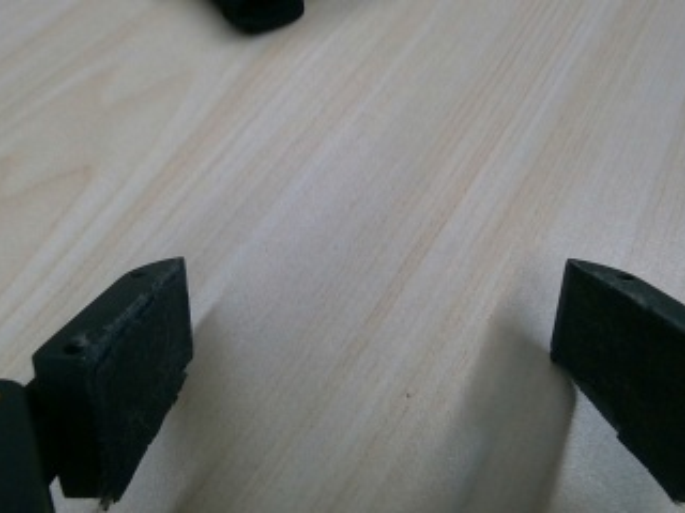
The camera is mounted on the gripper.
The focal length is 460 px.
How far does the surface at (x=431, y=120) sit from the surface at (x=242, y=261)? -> about 6.8cm
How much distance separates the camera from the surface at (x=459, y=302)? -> about 11.1cm
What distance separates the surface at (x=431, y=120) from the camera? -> about 13.5cm
